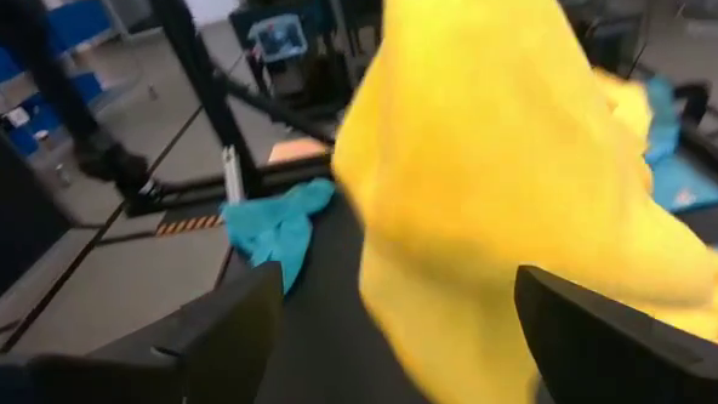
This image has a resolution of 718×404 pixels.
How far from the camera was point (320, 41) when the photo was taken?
2.669 m

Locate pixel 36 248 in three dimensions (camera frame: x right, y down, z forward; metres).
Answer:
(-1.875, 0.269, 2.284)

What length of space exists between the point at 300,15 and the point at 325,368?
8.120 ft

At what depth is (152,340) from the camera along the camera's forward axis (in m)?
0.062

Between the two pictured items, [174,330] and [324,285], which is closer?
[174,330]

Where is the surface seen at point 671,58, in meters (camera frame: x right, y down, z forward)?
(2.002, -0.917, 2.485)

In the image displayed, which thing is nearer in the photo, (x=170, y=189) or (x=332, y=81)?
(x=170, y=189)

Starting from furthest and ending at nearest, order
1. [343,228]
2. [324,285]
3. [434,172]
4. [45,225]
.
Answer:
[45,225], [343,228], [324,285], [434,172]

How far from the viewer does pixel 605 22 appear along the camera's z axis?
1.883m

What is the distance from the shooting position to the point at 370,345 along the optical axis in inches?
17.62

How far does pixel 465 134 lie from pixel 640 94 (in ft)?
2.143

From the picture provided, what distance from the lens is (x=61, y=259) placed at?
2261 mm

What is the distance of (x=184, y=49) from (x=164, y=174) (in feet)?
8.393

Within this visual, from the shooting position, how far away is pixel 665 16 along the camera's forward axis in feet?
9.938

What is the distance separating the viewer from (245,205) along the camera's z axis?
0.641 m

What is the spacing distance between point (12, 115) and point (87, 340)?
221.0 cm

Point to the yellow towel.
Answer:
(497,195)

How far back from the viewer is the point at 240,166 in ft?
2.375
